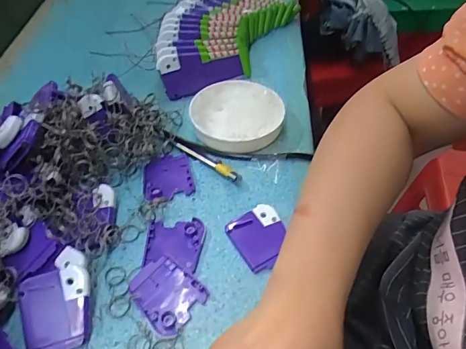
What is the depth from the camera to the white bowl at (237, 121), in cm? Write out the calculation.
Opposite edges: (188, 113), (285, 113)
Physical size parallel to the image plane ≈ 11.3 cm
Size in the image = 285 − 188 = 97 px
Focal length ≈ 400 px
Depth = focal length × physical size / size in the image = 400 × 11.3 / 97 = 46.6 cm
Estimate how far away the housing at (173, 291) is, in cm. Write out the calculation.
Opposite edges: (138, 271), (190, 318)
Physical size parallel to the image plane ≈ 5.8 cm
Size in the image = √((190 − 138)² + (318 − 271)²) = 70 px
Depth = focal length × physical size / size in the image = 400 × 5.8 / 70 = 33.1 cm
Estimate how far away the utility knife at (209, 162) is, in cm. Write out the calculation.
Opposite edges: (173, 142), (237, 180)
Physical size parallel to the image plane ≈ 8.0 cm
Size in the image = √((237 − 173)² + (180 − 142)²) = 74 px
Depth = focal length × physical size / size in the image = 400 × 8.0 / 74 = 43.2 cm
